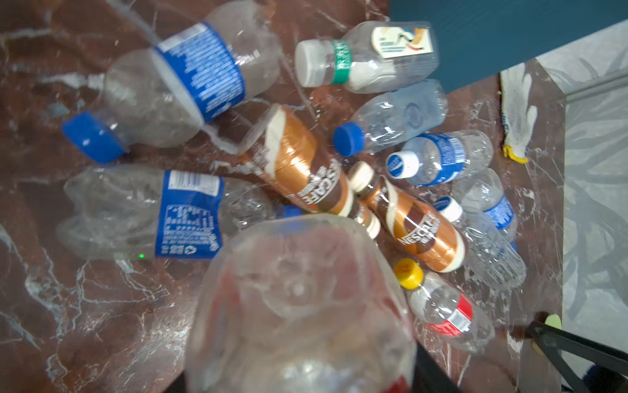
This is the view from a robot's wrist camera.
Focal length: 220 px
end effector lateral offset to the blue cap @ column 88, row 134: left by 13.9 centimeters
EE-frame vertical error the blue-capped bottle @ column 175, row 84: up by 8.4 centimeters
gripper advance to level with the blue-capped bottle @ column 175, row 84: 10.2 centimeters
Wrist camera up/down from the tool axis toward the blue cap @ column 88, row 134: up
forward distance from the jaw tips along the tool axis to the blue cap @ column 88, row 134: 8.0 centimeters
